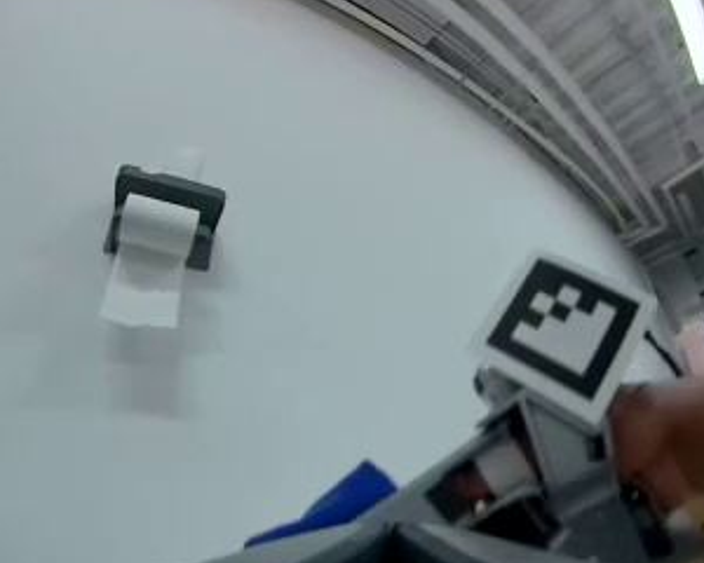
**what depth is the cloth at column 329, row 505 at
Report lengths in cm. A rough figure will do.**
17 cm

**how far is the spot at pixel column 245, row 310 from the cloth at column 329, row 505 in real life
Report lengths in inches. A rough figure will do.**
18 in

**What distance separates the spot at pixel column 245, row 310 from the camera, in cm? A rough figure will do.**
60 cm

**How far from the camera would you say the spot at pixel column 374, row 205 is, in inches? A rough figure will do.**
38 in

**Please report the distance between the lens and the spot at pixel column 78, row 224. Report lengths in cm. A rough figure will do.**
51 cm

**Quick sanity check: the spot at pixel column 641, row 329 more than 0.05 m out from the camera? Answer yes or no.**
yes

